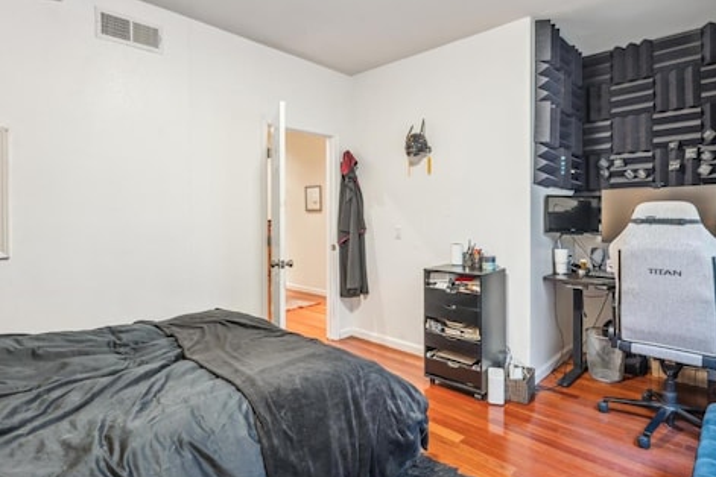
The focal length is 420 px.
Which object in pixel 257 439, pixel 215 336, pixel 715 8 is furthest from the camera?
pixel 715 8

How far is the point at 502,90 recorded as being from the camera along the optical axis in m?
3.13

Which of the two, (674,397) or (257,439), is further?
(674,397)

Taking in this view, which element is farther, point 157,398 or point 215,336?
point 215,336

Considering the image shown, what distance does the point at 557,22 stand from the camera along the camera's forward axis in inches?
117

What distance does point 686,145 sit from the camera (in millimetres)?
3095

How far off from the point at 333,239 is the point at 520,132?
2.07m

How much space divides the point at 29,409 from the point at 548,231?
126 inches

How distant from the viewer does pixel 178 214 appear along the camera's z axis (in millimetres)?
3086

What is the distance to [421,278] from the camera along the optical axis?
3.82 metres

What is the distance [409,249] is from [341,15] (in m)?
2.04

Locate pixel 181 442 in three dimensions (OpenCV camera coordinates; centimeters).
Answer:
(-54, 63, 139)

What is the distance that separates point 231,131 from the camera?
11.0 feet

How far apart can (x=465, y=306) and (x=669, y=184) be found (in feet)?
6.26

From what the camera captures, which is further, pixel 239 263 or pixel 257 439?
pixel 239 263

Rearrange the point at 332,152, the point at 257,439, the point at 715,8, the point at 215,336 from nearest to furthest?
the point at 257,439 → the point at 215,336 → the point at 715,8 → the point at 332,152

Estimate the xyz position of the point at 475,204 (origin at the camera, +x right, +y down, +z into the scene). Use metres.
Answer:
(0.96, -0.29, 3.37)

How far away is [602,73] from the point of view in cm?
351

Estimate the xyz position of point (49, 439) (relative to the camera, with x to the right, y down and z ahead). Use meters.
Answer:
(-0.94, 0.61, 1.38)

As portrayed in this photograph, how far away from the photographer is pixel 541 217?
10.5 ft

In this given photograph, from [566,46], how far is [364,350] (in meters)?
3.18

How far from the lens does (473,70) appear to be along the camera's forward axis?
3.30 metres

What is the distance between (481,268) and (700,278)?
1.32m
